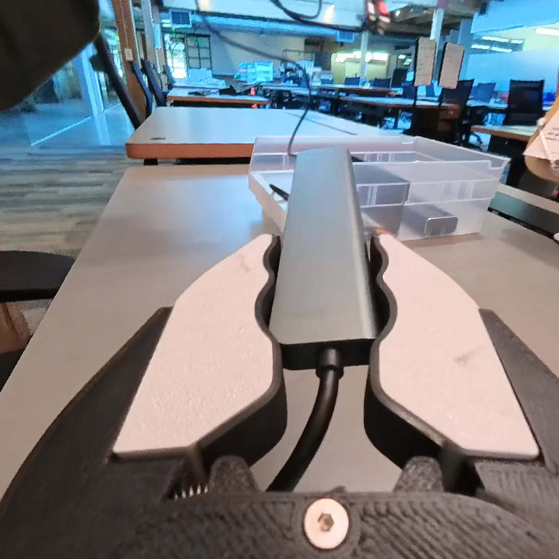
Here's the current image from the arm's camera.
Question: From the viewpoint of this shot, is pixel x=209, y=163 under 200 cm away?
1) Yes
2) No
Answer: 1) Yes

